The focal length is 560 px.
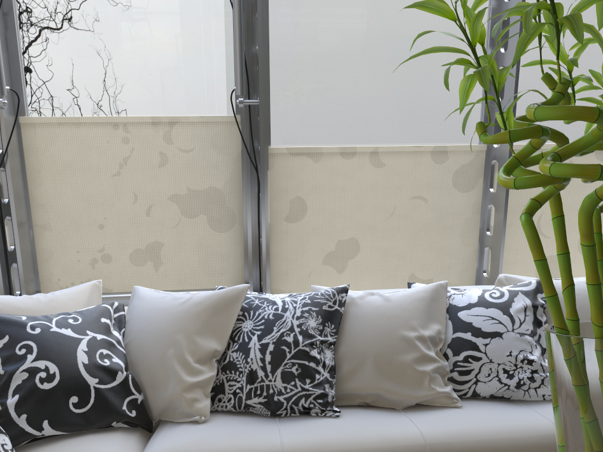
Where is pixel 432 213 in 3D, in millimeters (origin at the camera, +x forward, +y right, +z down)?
(3775, 880, -83)

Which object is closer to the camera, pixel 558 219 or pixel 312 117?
pixel 558 219

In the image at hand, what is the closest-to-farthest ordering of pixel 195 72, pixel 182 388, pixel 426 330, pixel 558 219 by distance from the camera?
pixel 558 219, pixel 182 388, pixel 426 330, pixel 195 72

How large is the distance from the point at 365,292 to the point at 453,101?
186 centimetres

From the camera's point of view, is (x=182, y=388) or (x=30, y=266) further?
(x=30, y=266)

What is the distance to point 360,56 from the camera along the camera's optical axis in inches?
139

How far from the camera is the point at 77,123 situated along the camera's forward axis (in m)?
3.39

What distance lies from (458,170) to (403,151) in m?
0.40

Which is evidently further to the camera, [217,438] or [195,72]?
[195,72]

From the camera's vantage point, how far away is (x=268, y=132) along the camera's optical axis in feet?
11.7

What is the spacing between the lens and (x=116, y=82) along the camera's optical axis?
3.43 meters

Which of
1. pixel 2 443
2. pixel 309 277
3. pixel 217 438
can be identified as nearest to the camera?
pixel 2 443

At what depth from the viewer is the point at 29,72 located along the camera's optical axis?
11.0ft

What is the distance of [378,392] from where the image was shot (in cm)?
209

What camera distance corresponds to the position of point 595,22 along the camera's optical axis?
3650 mm

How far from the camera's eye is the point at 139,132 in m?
3.44

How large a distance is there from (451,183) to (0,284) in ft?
9.39

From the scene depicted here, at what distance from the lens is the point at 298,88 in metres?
3.55

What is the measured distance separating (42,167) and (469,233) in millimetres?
2770

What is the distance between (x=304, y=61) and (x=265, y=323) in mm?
1948

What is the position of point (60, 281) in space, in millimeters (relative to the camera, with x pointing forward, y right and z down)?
(3618, -1537, 355)

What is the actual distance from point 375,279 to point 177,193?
1.44m

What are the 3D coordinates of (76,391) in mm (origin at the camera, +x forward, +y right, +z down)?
(1884, -748, 548)
